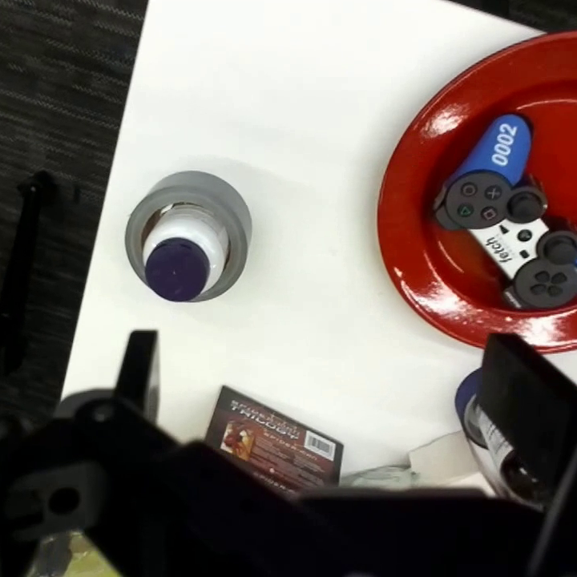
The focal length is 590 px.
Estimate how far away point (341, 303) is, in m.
0.539
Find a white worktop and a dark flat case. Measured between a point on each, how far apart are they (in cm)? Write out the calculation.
White worktop: pixel (317, 160), depth ~ 48.7 cm
Dark flat case: pixel (272, 441), depth ~ 58.1 cm
Difference in the image plane ~ 25.9 cm
Depth difference = 58.1 - 48.7 = 9.4 cm
Total distance = sqrt(difference in the image plane**2 + depth difference**2) = sqrt(25.9**2 + 9.4**2) = 27.6 cm
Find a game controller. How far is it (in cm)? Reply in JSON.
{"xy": [510, 244], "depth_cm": 44.9}
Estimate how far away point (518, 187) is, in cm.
42.8
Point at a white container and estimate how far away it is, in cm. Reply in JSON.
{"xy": [191, 232], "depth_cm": 43.6}
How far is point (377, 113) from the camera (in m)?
0.465
